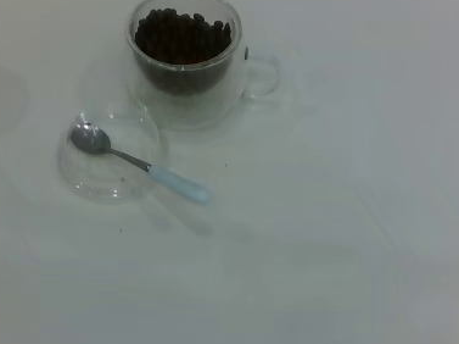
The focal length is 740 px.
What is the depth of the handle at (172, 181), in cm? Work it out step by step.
Real size ≈ 5.3 cm
Opposite edges: (149, 169), (208, 199)
Size in the image = sqrt((208 - 149)^2 + (199 - 169)^2) = 66 px
Distance from the camera = focal length * real size / size in the image = 740 * 5.3 / 66 = 59.4 cm
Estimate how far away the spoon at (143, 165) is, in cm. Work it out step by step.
Real size ≈ 12.4 cm
Opposite edges: (72, 129), (209, 198)
Size in the image = sqrt((209 - 72)^2 + (198 - 129)^2) = 153 px
Distance from the camera = focal length * real size / size in the image = 740 * 12.4 / 153 = 60.0 cm
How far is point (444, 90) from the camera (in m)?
0.616
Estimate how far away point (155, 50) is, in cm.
56.4
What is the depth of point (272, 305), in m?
0.512
